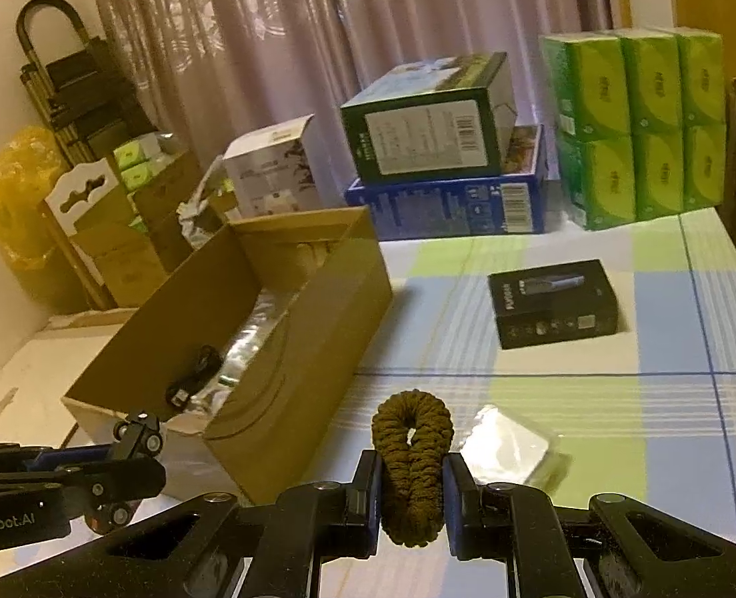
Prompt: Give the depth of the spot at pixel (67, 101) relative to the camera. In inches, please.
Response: 63.6 inches

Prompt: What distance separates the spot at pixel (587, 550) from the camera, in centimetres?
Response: 7.6 centimetres

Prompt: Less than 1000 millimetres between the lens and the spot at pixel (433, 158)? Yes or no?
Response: yes

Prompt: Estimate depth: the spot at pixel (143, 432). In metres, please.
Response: 0.217 metres

